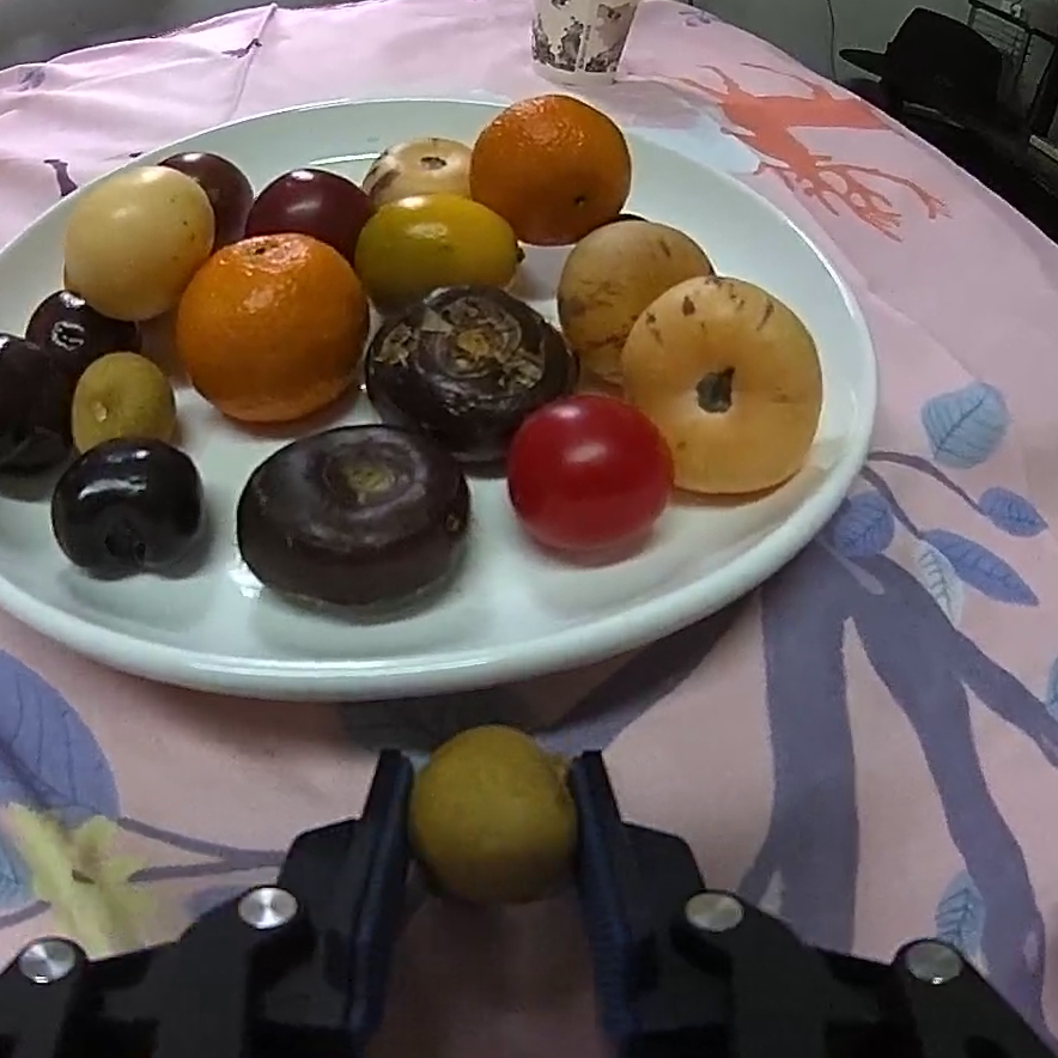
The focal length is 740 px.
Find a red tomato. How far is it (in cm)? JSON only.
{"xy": [590, 473], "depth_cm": 13.3}
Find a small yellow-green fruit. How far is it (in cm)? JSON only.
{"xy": [494, 826], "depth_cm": 10.2}
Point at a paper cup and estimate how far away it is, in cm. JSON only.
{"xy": [584, 18], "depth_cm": 32.6}
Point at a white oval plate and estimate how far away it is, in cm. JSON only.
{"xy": [699, 576], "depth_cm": 11.5}
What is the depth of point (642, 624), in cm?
10.8
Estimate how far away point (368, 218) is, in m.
0.185
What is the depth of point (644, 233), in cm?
15.6
